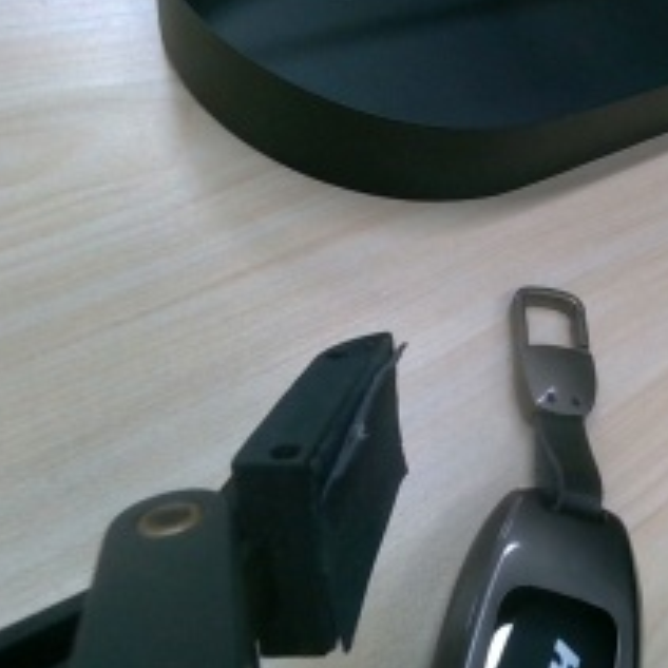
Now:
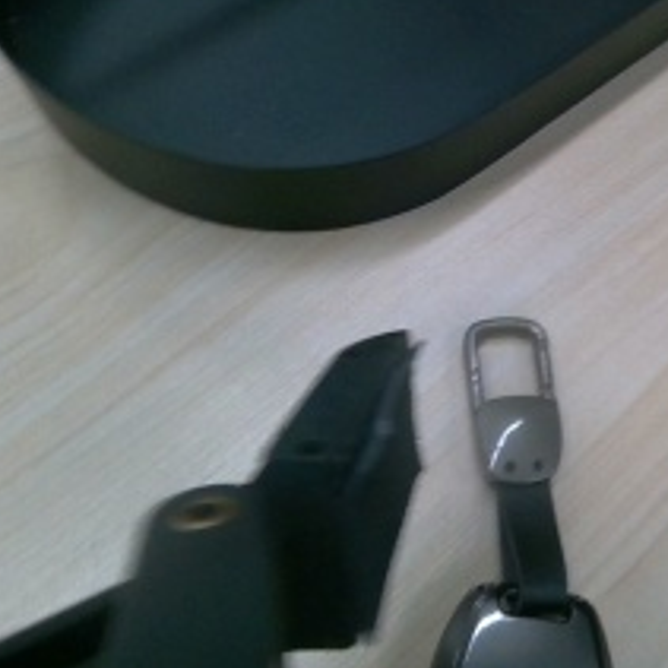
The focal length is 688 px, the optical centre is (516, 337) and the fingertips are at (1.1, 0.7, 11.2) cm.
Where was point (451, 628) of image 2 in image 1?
[490, 523]
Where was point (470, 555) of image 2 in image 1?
[510, 470]
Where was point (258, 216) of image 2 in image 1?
[340, 172]
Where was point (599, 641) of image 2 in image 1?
[629, 551]
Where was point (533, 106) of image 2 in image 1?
[586, 134]
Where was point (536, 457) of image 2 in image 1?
[574, 395]
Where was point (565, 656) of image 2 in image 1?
[599, 553]
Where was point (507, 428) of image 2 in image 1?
[549, 370]
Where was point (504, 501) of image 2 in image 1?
[544, 427]
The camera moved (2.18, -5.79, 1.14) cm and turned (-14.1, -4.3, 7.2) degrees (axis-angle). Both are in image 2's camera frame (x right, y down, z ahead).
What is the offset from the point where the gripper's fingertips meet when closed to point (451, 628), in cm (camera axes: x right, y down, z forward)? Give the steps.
Same point in image 1: (490, 523)
Lens distortion: small
With the camera's turn undone = (490, 523) rotated by (14.1, 4.3, -7.2) degrees = (554, 348)
Shift in y = 348 − 628 = -280 px
Pixels from centre = 348 − 337 = 11 px
Depth = (focal length × move down − pixels from centre × move ahead) / shift = (688 × (-5.79) − 11 × 1.14) / (-280) = (-3983.52 − 12.54) / (-280) = -3996.06 / (-280) = 14.3 cm
Right of the camera = (x − centre x) × depth / focal length = (451 − 516) × 14.3 / 688 = -1.4 cm
Down from the camera = (y − centre y) × depth / focal length = (628 − 337) × 14.3 / 688 = 6.0 cm
From the fingertips = (right, down, depth) − fingertips = (-1.4, 6.0, 14.3) − (1.1, 0.7, 11.2) = (-2.5, 5.3, 3.1) cm
Between the fingers? no
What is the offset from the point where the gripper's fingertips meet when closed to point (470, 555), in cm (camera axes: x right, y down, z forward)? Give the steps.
Same point in image 1: (510, 470)
Lens distortion: small
With the camera's turn undone = (510, 470) rotated by (14.1, 4.3, -7.2) degrees = (567, 296)
Shift in y = 296 − 555 = -259 px
Pixels from centre = 296 − 337 = -41 px
Depth = (focal length × move down − pixels from centre × move ahead) / shift = (688 × (-5.79) − (-41) × 1.14) / (-259) = (-3983.52 − (-46.74)) / (-259) = -3936.78 / (-259) = 15.2 cm
Right of the camera = (x − centre x) × depth / focal length = (470 − 516) × 15.2 / 688 = -1.0 cm
Down from the camera = (y − centre y) × depth / focal length = (555 − 337) × 15.2 / 688 = 4.8 cm
From the fingertips = (right, down, depth) − fingertips = (-1.0, 4.8, 15.2) − (1.1, 0.7, 11.2) = (-2.1, 4.1, 4.0) cm
Between the fingers? no
